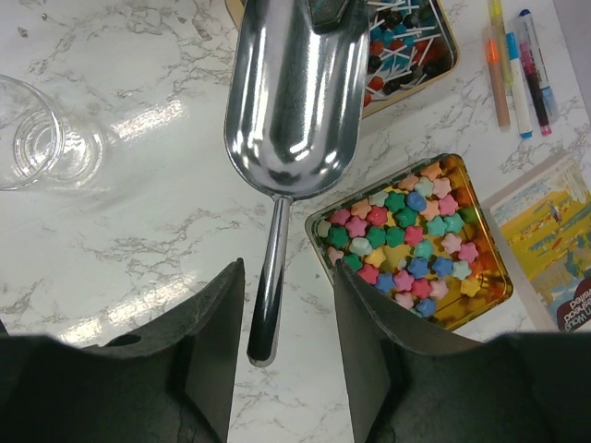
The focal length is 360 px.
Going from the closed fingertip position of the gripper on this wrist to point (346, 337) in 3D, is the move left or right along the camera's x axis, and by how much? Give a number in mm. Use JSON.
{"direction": "right", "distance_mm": 19}

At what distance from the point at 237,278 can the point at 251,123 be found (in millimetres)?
67

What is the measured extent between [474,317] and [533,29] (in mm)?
339

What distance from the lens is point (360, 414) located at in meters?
0.095

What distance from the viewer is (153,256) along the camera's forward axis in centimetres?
37.5

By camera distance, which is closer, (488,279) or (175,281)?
(175,281)

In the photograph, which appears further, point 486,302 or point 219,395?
point 486,302

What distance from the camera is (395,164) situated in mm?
410

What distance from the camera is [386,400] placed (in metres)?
0.068

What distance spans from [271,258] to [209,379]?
0.059m

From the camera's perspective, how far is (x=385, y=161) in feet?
1.338

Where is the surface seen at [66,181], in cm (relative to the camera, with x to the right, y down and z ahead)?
(-22.7, -4.1, 35.8)

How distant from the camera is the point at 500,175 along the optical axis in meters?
0.432

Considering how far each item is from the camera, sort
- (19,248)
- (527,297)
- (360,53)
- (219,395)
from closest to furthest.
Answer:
(219,395)
(360,53)
(19,248)
(527,297)

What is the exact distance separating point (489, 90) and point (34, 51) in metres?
0.490

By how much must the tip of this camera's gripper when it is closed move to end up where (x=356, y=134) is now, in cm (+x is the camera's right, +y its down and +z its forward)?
(3.0, -6.0, 1.2)

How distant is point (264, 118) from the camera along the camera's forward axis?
0.505 feet

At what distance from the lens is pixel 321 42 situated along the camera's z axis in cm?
16.0

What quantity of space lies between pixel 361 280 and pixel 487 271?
362 millimetres

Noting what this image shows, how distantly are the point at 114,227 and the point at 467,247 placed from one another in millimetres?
384

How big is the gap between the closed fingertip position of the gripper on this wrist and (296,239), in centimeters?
24.9

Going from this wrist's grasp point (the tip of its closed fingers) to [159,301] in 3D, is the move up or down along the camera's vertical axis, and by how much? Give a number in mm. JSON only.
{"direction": "down", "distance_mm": 62}

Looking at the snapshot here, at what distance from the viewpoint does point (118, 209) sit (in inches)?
14.46

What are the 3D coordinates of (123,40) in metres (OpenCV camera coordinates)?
(-0.171, -0.183, 0.358)

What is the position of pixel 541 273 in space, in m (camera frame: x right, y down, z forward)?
(0.291, 0.060, 0.420)

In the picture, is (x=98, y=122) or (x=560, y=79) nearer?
(x=98, y=122)

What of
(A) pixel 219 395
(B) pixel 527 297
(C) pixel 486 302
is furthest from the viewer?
(B) pixel 527 297
